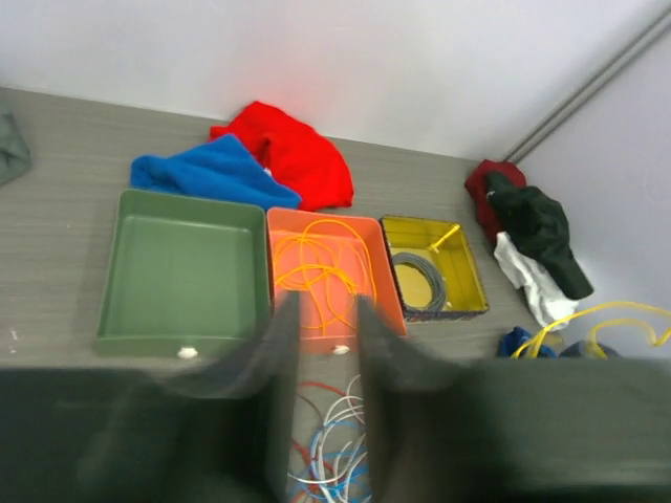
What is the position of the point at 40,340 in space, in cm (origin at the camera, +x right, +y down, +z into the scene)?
(-31.9, 9.3, 43.9)

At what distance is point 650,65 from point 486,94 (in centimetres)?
26.9

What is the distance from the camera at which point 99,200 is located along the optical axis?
21.37 inches

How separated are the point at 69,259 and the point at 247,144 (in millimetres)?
290

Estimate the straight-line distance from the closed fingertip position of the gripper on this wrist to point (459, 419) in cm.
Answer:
11.5

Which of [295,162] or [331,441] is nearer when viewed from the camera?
[331,441]

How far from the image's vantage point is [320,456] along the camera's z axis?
19.32 inches

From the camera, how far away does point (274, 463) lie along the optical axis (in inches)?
2.76

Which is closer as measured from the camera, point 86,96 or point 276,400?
point 276,400

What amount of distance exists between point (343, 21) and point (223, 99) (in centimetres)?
22.4

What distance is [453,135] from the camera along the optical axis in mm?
867

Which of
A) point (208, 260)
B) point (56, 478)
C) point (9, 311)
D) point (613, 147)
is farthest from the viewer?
point (613, 147)

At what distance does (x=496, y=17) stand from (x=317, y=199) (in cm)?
39.9

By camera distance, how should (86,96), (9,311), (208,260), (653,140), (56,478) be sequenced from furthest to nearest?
(653,140) → (86,96) → (208,260) → (9,311) → (56,478)

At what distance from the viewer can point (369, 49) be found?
2.109 ft

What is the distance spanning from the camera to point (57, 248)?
1.613 ft

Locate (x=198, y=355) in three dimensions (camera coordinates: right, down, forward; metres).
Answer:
(-0.164, 0.122, 0.489)

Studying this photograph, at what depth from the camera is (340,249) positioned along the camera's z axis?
66.6 cm

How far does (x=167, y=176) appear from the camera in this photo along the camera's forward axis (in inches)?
21.56

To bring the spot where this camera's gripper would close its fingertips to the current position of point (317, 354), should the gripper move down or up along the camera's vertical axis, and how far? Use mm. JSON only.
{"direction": "down", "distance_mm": 119}

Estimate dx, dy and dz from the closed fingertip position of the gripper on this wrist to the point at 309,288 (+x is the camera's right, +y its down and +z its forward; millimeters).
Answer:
(-36, 33, 457)

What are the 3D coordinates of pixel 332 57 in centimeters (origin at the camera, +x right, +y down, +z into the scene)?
(-0.6, -30.8, 64.1)

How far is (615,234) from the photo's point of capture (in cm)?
75.0

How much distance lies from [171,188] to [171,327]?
188 millimetres

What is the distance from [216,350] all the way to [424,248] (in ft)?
1.402

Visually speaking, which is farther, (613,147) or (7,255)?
(613,147)

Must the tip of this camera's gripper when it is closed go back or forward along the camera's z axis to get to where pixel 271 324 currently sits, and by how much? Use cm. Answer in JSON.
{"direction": "back", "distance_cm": 4.1}
